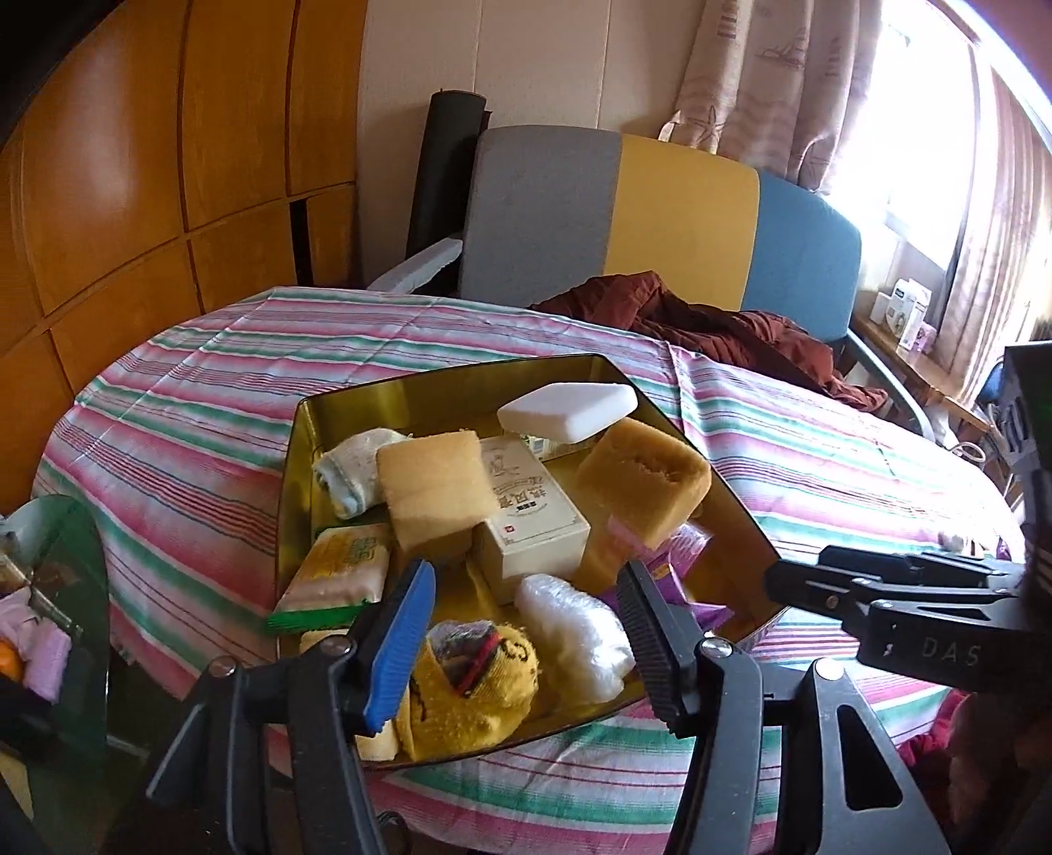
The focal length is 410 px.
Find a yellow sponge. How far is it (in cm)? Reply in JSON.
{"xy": [436, 488], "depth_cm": 20.0}
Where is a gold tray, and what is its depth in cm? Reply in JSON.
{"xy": [447, 399], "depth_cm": 35.0}
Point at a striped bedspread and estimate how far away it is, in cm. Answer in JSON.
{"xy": [809, 488], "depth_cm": 33.7}
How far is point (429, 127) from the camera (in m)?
0.866
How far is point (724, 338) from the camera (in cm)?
59.4
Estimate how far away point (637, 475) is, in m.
0.225
